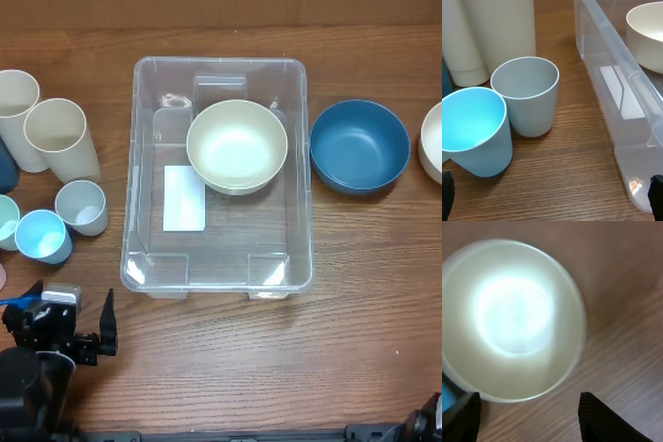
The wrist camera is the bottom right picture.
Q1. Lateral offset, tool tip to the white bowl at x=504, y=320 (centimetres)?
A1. left by 3.0 cm

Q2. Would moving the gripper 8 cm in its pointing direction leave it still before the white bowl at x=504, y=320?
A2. yes

